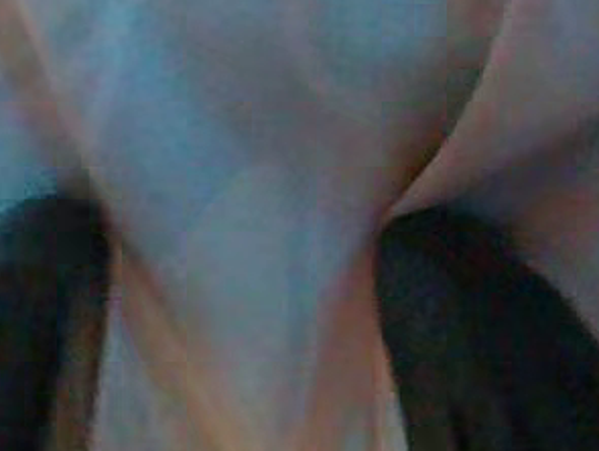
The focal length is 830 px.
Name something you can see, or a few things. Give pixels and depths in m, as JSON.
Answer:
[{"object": "white cloth", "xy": [226, 17], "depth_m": 0.084}]

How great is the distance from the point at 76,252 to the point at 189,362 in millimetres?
25

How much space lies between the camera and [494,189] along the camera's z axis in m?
0.09

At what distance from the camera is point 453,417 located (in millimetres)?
76

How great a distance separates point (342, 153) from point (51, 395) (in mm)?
41

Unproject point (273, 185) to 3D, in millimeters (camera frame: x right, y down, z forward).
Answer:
(-3, -4, 92)

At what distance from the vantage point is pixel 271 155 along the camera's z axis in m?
0.09

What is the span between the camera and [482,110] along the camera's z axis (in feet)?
0.28

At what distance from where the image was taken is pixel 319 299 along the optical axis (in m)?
0.10

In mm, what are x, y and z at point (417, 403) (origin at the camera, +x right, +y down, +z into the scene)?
(11, 17, 84)

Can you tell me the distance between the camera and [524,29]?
0.260ft

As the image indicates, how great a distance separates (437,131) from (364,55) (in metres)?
0.01

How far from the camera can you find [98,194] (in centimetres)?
9.4

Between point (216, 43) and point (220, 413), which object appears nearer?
point (216, 43)

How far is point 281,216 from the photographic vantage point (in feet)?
0.31

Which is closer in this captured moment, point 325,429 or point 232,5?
point 232,5
